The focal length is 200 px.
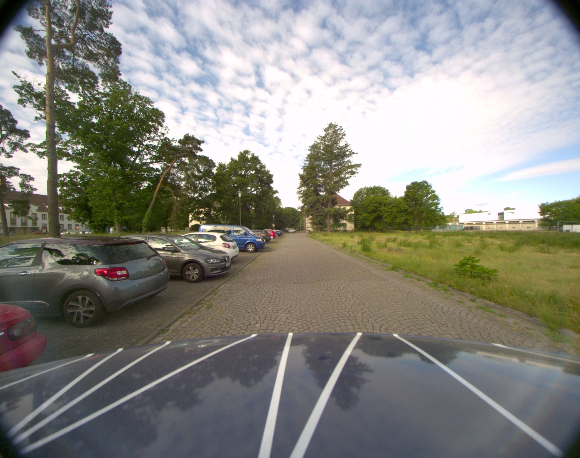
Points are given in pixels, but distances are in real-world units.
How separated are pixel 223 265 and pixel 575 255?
17.9 metres

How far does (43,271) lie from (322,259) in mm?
9889

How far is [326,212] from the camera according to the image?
5194 cm

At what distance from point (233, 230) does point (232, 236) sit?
40cm

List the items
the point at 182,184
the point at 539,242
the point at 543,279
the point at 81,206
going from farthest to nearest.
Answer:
the point at 81,206 > the point at 182,184 > the point at 539,242 > the point at 543,279

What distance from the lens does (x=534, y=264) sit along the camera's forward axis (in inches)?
338

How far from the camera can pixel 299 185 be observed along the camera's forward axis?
201ft

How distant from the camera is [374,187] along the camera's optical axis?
75.0 metres

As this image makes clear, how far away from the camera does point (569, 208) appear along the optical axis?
79.8 m

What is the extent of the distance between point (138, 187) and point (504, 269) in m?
48.9

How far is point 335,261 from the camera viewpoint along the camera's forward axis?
1051 cm

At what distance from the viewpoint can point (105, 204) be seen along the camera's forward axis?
3512 cm

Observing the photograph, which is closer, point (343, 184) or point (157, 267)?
point (157, 267)

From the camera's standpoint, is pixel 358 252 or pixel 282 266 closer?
pixel 282 266

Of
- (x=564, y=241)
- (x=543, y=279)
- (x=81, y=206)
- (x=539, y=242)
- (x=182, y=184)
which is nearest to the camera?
(x=543, y=279)

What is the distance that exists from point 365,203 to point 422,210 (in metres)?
16.2

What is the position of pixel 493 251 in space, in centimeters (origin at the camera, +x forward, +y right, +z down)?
(1263, 1257, 128)

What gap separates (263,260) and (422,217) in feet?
132

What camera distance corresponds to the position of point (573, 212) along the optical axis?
78381 millimetres

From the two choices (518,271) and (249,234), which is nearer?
(518,271)

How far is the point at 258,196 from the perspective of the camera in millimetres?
65244

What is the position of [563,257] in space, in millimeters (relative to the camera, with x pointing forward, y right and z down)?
(10190, 13641, 1321)

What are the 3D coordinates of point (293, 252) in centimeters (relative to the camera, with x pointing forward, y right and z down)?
(1474, 17, 153)
